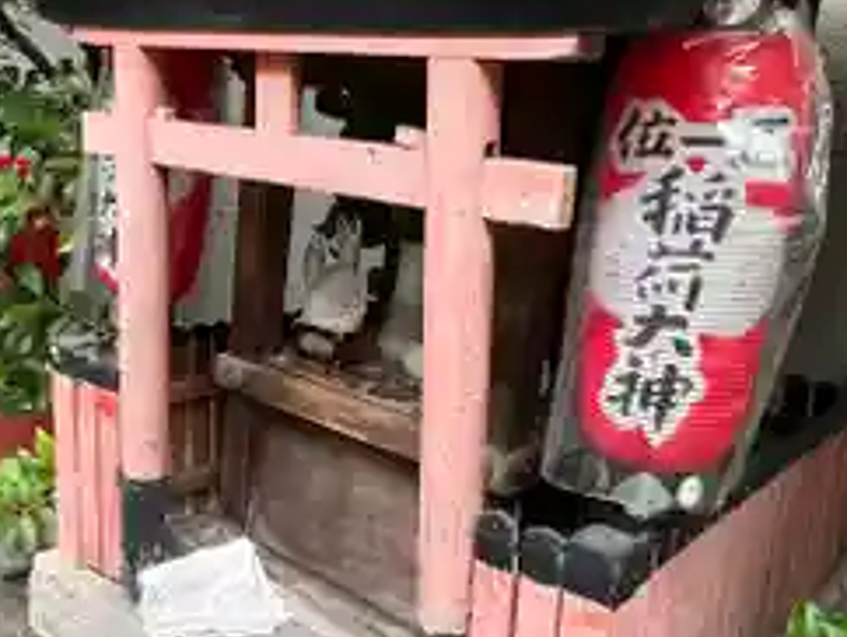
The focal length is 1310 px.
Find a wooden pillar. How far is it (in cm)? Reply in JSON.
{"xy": [453, 397], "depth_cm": 139.7}
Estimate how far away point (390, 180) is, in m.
1.398
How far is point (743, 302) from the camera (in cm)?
128.8
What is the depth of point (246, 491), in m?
2.057
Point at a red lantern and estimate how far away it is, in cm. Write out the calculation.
Pixel: (698, 246)
Opposite edges: (649, 474), (740, 33)
Span in pixels = √((740 - 649)² + (474 - 33)²) = 450 px
Physical span ≈ 44.3 cm
Depth = focal length · physical span / span in pixels = 1310 · 44.3 / 450 = 129.0 cm
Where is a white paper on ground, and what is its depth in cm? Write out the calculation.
Pixel: (208, 596)
Opposite edges: (141, 603), (274, 589)
Span in pixels = √((274 - 141)² + (603 - 589)²) = 134 px
Physical span ≈ 18.7 cm
Depth = focal length · physical span / span in pixels = 1310 · 18.7 / 134 = 182.8 cm
